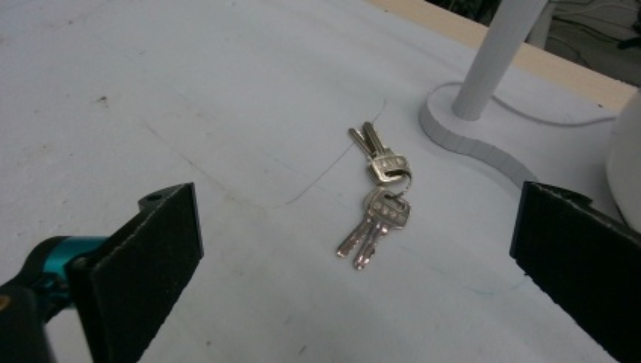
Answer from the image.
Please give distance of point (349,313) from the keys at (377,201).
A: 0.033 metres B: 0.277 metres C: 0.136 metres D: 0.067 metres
D
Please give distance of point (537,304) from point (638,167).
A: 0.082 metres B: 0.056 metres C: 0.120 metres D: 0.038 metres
A
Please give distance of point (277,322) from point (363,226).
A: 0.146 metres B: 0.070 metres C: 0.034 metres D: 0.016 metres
B
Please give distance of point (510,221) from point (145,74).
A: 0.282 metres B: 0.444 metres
A
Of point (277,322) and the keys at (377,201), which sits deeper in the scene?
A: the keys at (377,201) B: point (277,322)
A
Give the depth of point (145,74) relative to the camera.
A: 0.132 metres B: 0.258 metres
B
